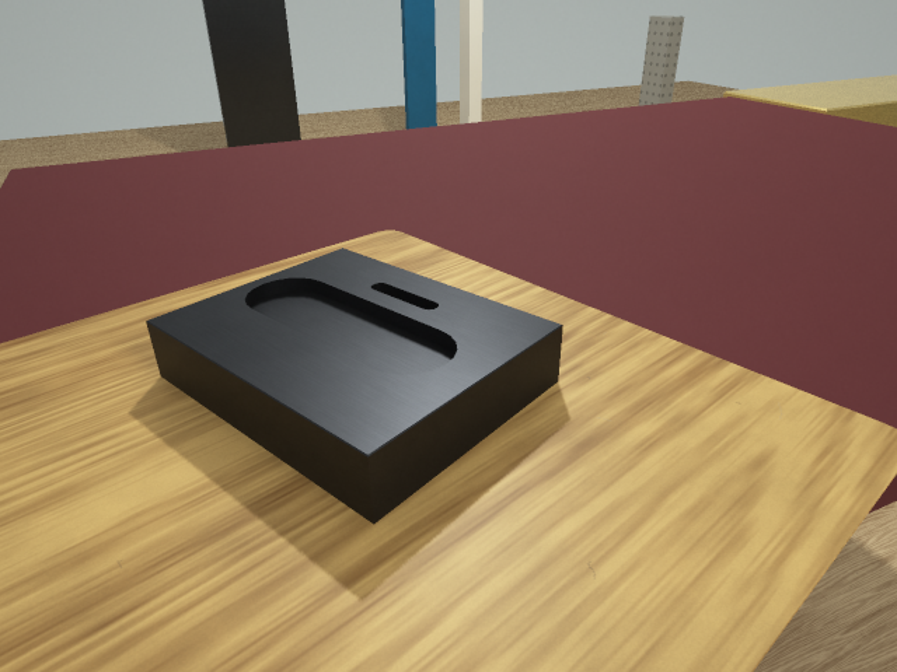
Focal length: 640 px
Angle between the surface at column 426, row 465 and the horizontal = 90°
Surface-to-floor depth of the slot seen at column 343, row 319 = 0.8 cm
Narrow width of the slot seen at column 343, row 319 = 4.3 cm
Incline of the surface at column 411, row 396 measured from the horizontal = 0°
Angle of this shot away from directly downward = 61°
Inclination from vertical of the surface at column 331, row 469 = 0°
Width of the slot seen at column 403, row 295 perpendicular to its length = 0.9 cm
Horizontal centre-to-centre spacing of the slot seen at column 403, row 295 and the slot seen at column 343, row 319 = 3.7 cm
